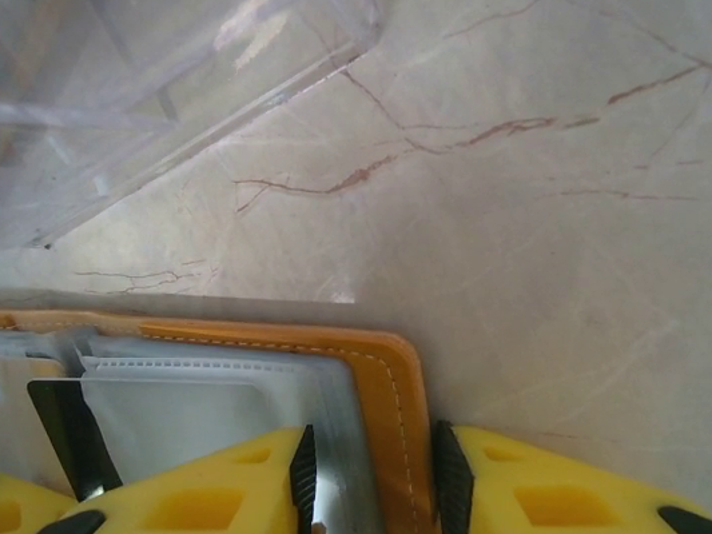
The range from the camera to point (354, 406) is 9 cm.
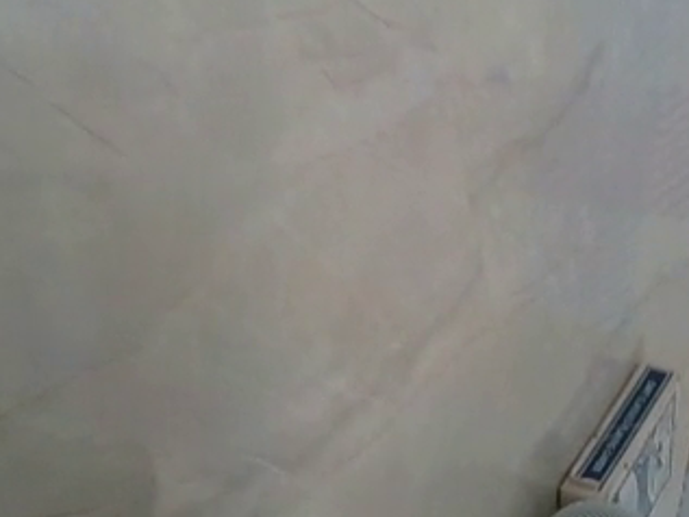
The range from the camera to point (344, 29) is 18 cm.
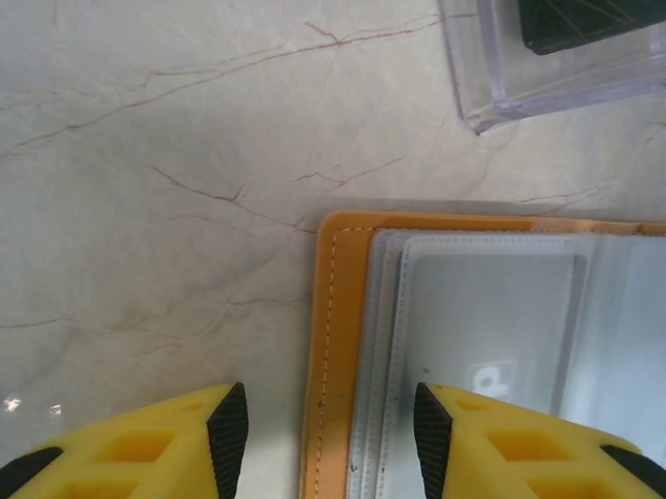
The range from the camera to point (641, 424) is 15 cm.
